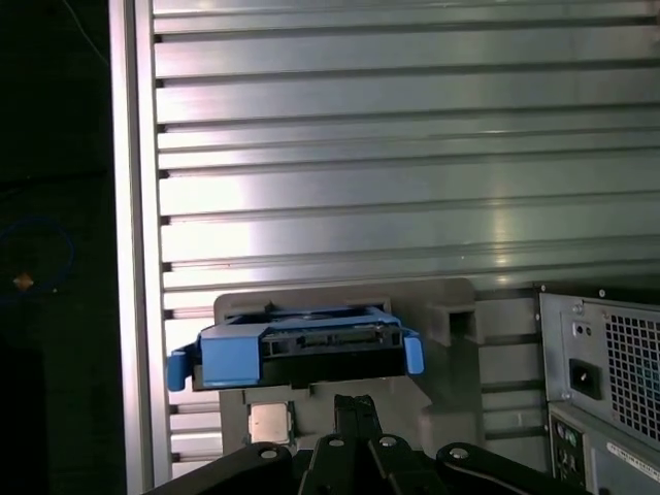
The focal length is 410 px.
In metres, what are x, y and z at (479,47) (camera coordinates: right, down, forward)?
(0.131, -0.180, 0.357)

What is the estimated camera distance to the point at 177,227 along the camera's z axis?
1.135 ft

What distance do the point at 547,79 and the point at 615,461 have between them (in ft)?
0.998

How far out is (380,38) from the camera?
0.355 m

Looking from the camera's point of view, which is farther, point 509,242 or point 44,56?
point 44,56

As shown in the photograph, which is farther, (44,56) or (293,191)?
(44,56)

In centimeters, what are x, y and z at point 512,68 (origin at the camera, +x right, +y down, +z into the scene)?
(16.1, -16.2, 35.7)

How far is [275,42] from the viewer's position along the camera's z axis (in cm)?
35.2

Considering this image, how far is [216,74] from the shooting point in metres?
0.351

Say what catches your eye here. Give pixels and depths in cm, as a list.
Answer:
- disk [300, 345]: 19.2 cm

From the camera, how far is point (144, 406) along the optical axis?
34.1cm

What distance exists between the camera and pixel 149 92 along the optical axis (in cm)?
34.8

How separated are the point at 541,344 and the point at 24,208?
4.403 ft

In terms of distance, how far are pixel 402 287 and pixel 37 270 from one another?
1200mm

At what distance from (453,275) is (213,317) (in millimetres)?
205

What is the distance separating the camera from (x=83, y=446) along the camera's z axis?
1.128 m

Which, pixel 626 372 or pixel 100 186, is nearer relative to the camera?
pixel 626 372

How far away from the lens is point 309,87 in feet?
1.155
